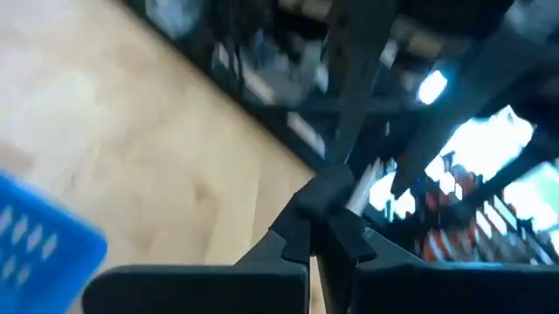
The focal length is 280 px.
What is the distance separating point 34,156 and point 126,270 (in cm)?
21.9

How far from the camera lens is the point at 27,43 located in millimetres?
242

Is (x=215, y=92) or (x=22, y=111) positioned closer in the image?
(x=22, y=111)

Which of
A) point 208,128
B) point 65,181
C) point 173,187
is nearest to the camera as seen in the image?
point 65,181

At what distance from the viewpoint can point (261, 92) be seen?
51.3 cm

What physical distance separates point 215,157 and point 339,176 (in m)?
0.268

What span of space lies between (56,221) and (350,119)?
0.144 meters

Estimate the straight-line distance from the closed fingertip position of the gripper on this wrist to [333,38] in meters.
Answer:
0.097

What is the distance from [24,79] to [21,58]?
0.025 metres

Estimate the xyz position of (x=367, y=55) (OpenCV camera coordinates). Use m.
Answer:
(0.039, -0.048, 0.129)

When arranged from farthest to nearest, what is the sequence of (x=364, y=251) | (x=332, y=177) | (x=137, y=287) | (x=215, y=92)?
(x=215, y=92)
(x=332, y=177)
(x=364, y=251)
(x=137, y=287)

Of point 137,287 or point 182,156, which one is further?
point 182,156

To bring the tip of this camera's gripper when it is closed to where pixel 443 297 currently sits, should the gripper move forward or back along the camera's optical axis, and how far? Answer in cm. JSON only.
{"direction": "back", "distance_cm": 7.4}

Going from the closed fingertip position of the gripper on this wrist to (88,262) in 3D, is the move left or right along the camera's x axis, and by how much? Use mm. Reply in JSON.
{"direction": "left", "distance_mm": 98}

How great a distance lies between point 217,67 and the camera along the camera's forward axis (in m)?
0.457

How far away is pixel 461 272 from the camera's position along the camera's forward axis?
0.112 feet

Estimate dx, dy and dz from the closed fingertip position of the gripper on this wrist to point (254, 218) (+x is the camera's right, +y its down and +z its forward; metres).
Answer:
(-0.043, 0.051, 0.228)

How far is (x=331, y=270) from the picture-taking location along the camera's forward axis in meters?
0.074

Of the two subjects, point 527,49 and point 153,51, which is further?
point 153,51

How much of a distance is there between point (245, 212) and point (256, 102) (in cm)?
22.2

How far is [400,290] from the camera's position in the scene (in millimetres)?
40

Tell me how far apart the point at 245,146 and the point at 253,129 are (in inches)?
2.68

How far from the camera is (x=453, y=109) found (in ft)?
0.400

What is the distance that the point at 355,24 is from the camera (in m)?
0.128

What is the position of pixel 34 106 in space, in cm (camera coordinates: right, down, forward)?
(-18.9, -4.1, 21.3)

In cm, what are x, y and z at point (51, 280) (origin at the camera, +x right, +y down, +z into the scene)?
(-11.2, 5.8, 13.5)

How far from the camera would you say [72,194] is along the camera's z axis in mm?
196
